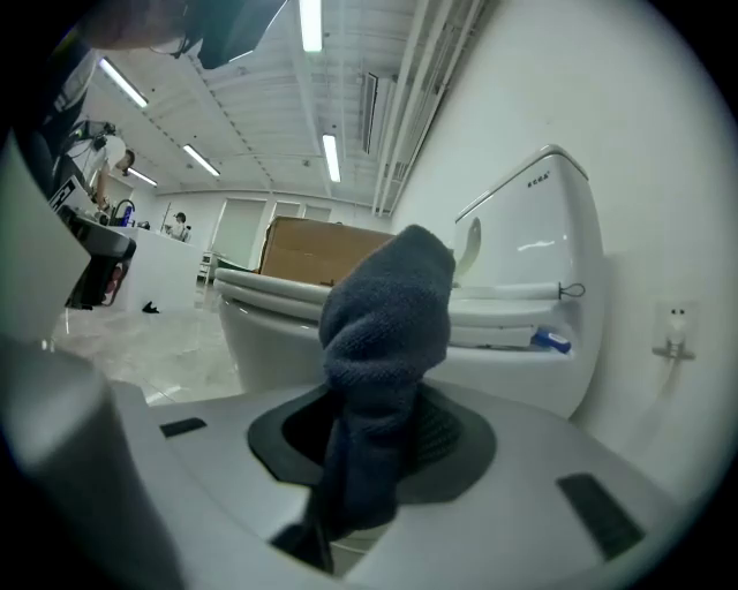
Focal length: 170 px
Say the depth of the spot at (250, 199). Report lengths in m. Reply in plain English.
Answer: The distance between the camera and the spot at (250, 199) comes out to 3.726 metres.
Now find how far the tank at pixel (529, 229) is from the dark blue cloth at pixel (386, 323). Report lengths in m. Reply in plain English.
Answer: Straight-line distance, the dark blue cloth at pixel (386, 323) to the tank at pixel (529, 229): 0.302 metres.
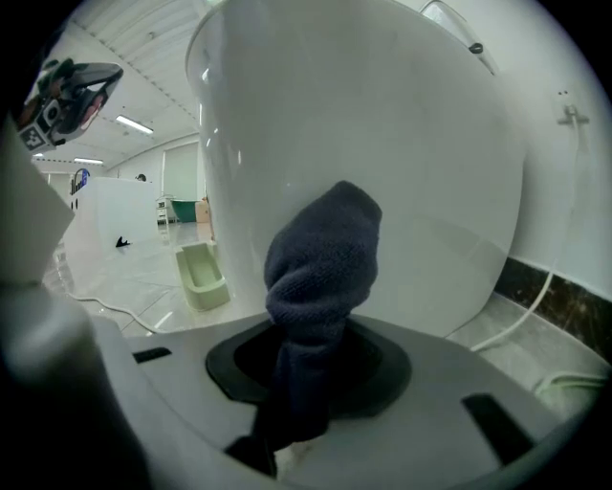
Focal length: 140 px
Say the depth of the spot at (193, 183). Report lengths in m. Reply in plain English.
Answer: The distance between the camera and the spot at (193, 183) comes out to 3.327 metres.
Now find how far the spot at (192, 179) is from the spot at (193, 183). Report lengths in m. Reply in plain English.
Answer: Straight-line distance, the spot at (193, 183) to the spot at (192, 179): 0.121 metres.
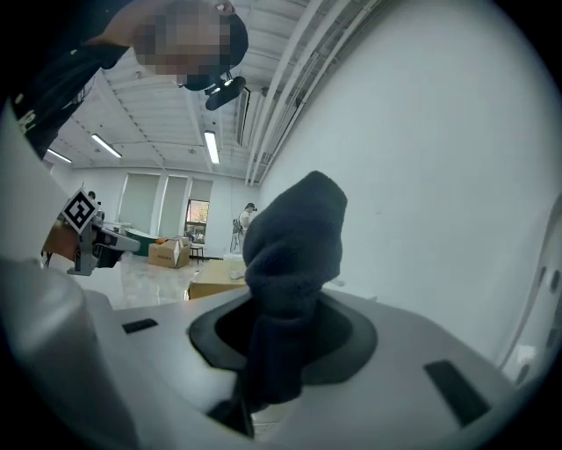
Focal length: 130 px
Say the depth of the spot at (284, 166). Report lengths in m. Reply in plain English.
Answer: The distance between the camera and the spot at (284, 166) comes out to 1.887 metres.
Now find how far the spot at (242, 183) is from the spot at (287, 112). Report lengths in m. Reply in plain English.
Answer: Straight-line distance, the spot at (287, 112) to the spot at (242, 183): 2.852 metres.
